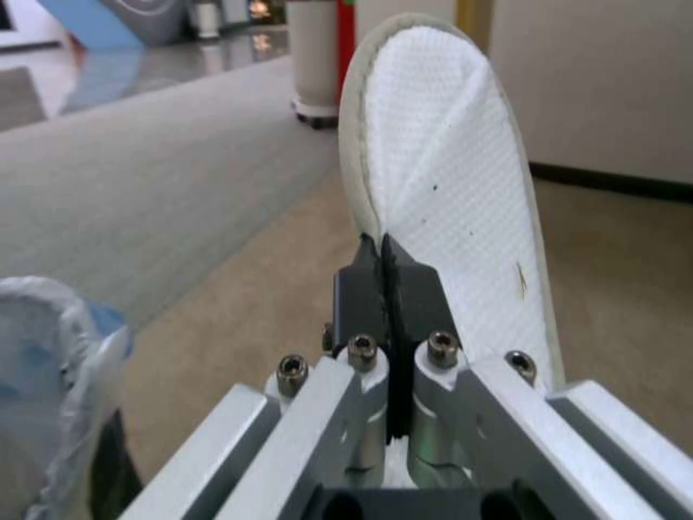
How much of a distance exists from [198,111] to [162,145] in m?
0.597

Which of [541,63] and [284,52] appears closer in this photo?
[541,63]

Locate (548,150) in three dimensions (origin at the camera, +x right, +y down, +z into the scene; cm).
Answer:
(76.1, -30.7, 129.6)

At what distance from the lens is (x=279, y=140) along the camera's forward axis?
6.012 ft

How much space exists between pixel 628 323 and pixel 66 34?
5.729 metres

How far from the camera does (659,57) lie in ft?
3.516

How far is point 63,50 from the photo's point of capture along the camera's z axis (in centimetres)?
425.5

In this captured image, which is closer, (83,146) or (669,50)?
(669,50)

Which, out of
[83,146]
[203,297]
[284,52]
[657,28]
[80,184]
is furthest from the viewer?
[284,52]

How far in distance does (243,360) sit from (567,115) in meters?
1.259

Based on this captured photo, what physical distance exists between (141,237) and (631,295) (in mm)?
1404

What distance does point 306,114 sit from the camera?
1.943 meters

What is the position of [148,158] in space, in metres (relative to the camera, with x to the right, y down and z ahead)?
(-1.000, -0.378, 1.727)

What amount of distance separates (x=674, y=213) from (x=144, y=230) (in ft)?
5.708

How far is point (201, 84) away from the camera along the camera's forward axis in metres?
3.165

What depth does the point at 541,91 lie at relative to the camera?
125.2cm

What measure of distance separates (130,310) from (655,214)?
1.560m

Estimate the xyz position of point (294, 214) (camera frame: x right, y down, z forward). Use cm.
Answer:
(-18.6, -11.8, 121.7)

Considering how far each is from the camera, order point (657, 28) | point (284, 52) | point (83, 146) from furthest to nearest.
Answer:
point (284, 52) > point (83, 146) > point (657, 28)

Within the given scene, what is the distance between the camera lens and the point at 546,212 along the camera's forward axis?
3.663 ft

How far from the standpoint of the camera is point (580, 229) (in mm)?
1038

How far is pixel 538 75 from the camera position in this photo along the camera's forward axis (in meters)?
1.240

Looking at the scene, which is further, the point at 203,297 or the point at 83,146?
the point at 83,146
